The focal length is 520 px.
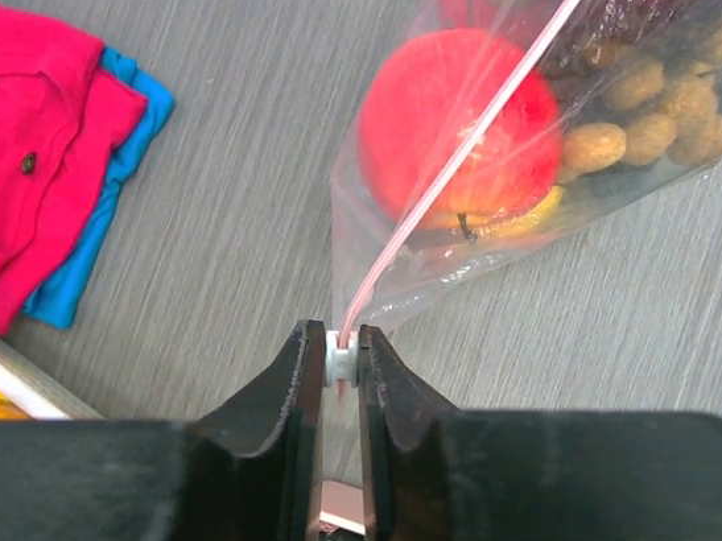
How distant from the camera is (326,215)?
39.8 cm

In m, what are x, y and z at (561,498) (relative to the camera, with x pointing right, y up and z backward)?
(0.012, -0.014, -0.032)

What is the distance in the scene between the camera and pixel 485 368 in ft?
1.21

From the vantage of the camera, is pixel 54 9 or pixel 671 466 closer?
pixel 671 466

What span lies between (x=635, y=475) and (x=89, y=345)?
1.487ft

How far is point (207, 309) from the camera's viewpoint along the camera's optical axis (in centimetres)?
40.3

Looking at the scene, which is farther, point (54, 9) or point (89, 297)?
point (54, 9)

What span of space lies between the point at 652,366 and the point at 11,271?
477mm

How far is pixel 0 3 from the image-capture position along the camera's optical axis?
0.46 metres

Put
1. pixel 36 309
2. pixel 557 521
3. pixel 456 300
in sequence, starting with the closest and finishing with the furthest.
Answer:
pixel 557 521 → pixel 456 300 → pixel 36 309

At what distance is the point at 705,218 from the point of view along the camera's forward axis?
356 mm

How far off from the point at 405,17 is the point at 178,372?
0.33 meters

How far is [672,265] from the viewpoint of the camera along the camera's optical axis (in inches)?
14.01

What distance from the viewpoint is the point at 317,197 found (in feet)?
1.31

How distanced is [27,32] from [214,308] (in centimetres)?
26.2

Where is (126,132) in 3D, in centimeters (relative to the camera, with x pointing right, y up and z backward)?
(-18.4, 10.8, -40.1)

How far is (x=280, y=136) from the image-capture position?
0.41m

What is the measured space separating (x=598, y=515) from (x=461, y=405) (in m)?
0.35

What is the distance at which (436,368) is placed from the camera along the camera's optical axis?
373 mm

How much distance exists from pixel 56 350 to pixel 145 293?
0.09 m

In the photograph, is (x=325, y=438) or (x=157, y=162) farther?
(x=157, y=162)

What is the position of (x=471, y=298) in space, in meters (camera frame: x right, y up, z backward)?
(0.079, -0.020, -0.374)

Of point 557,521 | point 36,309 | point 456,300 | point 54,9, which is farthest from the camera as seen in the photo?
point 54,9
